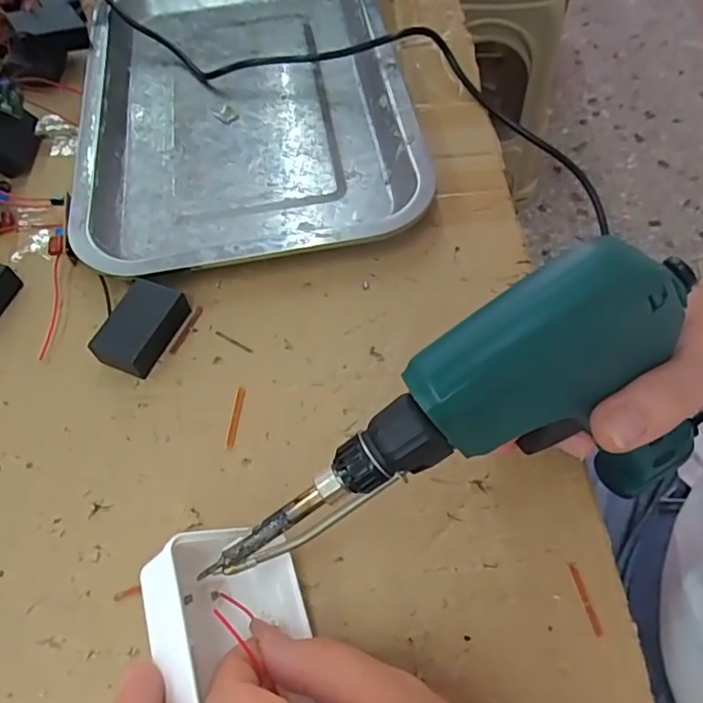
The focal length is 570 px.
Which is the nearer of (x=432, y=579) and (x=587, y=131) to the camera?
(x=432, y=579)

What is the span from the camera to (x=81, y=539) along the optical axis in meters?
0.248

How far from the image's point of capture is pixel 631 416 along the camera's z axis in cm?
19.4

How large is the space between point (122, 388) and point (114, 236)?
104mm

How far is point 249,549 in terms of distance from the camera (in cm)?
19.9

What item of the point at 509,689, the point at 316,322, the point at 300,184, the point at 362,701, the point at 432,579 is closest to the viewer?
the point at 362,701

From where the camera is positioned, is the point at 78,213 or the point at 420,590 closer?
the point at 420,590

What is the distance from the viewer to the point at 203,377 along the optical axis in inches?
11.43

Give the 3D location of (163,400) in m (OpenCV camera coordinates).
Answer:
(-0.095, 0.025, 0.284)

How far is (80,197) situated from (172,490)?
0.190 m

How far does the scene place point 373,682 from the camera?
0.176 m

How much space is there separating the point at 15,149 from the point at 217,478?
269mm

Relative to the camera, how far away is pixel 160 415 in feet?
0.916

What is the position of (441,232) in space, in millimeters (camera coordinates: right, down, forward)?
(51, -68, 329)

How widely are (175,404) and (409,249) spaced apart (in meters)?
0.154

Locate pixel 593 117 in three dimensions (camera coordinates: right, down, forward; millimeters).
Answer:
(715, -691, 1724)

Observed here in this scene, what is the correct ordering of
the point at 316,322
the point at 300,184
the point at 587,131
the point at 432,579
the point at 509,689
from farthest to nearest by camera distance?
1. the point at 587,131
2. the point at 300,184
3. the point at 316,322
4. the point at 432,579
5. the point at 509,689

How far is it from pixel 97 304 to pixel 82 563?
0.468 feet

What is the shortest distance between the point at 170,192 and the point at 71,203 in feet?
0.192

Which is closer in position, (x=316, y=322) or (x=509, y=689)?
(x=509, y=689)

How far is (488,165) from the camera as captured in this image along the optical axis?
1.192 ft

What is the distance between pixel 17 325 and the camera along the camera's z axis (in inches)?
12.30

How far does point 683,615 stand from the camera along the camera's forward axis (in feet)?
0.875
